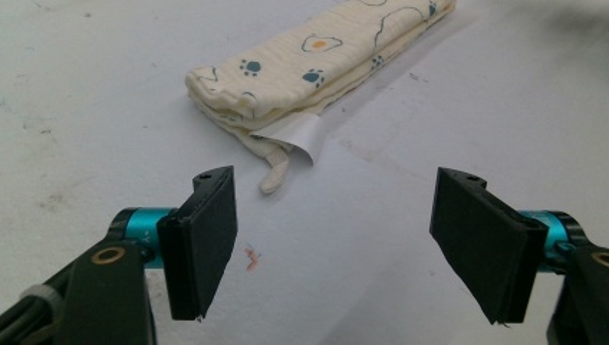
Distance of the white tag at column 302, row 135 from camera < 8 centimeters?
no
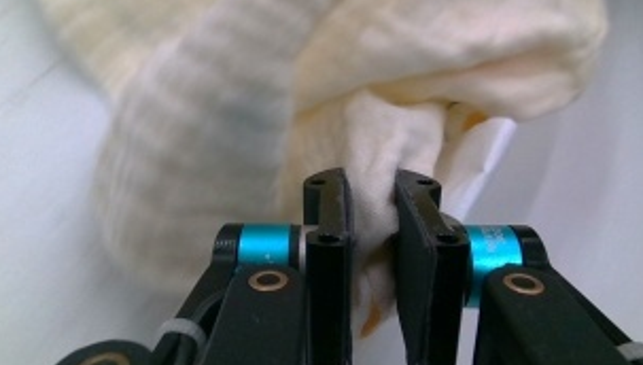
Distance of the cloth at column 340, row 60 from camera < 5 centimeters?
no
